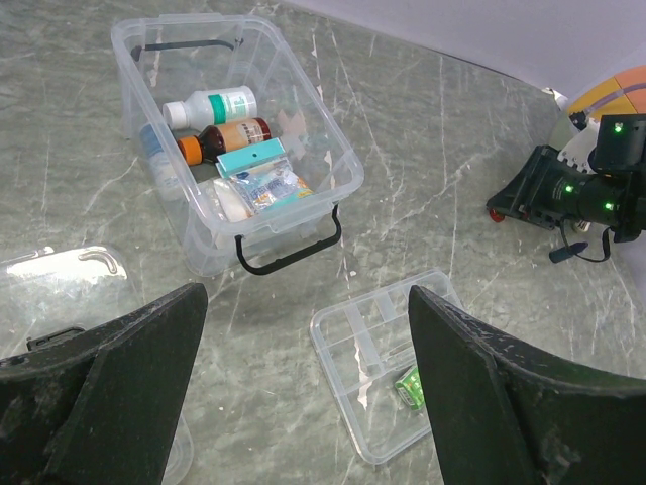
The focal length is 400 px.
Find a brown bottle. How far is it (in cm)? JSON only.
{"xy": [223, 138], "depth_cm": 42.1}
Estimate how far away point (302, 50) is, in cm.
59.8
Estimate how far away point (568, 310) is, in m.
0.612
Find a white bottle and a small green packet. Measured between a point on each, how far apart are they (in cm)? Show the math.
White bottle: at (218, 106), depth ~ 43.8 cm
Small green packet: at (409, 386), depth ~ 42.3 cm
Difference in the image plane ~ 37.0 cm
Depth difference = 43.8 - 42.3 = 1.5 cm
Straight-line distance = sqrt(difference in the image plane**2 + depth difference**2) = sqrt(37.0**2 + 1.5**2) = 37.0 cm
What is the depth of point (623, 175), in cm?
43.2
